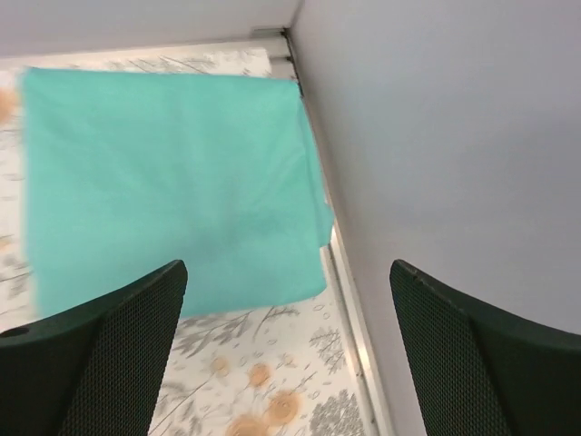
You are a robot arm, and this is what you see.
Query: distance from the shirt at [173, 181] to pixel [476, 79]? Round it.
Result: 0.25m
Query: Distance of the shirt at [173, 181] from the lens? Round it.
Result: 0.32m
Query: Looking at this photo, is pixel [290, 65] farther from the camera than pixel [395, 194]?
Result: Yes
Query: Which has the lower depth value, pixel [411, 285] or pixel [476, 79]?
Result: Pixel [411, 285]
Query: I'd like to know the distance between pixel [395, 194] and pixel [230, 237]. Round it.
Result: 0.15m
